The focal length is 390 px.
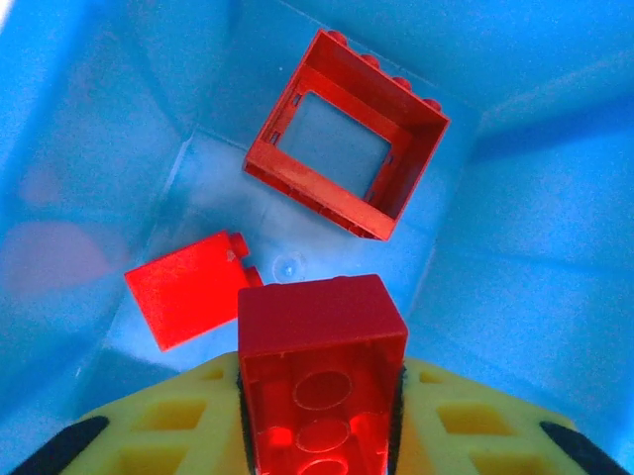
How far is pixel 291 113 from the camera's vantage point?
174 millimetres

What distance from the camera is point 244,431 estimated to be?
0.245ft

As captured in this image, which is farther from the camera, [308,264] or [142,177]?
[308,264]

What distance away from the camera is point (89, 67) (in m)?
0.07

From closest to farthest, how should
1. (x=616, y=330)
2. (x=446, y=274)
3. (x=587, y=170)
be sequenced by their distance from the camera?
(x=616, y=330)
(x=587, y=170)
(x=446, y=274)

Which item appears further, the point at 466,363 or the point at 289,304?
the point at 466,363

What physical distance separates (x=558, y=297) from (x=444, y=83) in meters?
0.12

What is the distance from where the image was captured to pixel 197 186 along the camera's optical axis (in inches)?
6.60

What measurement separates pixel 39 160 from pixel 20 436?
0.297 ft

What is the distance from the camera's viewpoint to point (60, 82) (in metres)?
0.07

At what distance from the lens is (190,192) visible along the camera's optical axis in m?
0.17

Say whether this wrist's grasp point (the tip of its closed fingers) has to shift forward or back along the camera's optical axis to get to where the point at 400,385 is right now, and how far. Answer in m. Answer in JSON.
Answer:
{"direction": "back", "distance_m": 0.017}

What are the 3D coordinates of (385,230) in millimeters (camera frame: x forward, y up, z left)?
(153, 3, -27)

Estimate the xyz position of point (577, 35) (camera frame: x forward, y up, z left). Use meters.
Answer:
(0.127, 0.067, -0.087)

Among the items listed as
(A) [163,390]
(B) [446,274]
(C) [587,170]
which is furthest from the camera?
(B) [446,274]

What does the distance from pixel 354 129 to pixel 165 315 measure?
0.12 m

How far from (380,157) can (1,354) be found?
0.15 m

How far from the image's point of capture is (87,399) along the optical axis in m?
0.16

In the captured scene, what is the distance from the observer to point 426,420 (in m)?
0.06

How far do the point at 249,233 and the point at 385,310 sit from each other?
107 mm

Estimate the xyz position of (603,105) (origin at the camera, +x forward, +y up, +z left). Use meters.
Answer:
(0.125, 0.043, -0.094)

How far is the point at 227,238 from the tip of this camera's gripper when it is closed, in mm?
67

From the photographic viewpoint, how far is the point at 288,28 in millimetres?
173

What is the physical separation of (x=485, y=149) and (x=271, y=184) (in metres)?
0.10

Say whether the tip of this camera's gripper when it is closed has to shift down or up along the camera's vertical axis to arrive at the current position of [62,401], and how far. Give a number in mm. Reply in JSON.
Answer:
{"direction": "down", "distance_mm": 25}

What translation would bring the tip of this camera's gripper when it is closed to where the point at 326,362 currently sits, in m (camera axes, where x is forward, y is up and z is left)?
(-0.020, 0.010, -0.001)

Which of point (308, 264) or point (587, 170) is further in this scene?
point (308, 264)
